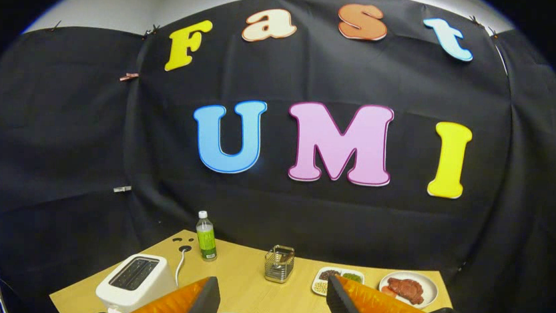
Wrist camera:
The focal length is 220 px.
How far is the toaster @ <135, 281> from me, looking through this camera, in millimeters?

324mm

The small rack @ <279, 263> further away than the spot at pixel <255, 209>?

no

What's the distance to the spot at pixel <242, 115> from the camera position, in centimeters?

83.7cm

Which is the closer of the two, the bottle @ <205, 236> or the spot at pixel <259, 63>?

the bottle @ <205, 236>

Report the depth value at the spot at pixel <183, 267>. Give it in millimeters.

629mm

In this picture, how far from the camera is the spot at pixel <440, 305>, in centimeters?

33.9cm

